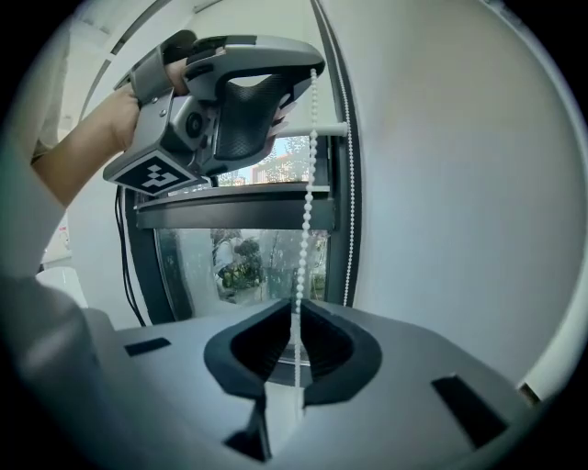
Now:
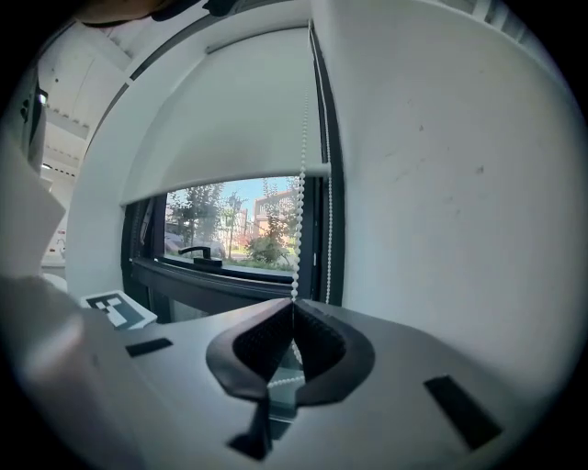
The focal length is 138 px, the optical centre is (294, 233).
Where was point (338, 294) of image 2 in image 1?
[356, 168]
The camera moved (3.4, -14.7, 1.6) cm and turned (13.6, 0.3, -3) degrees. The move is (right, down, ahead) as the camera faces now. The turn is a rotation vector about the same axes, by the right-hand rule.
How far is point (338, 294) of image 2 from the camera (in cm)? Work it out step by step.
In image 1: (356, 168)
Lens distortion: too large to triangulate
Estimated depth ≈ 20.4 cm
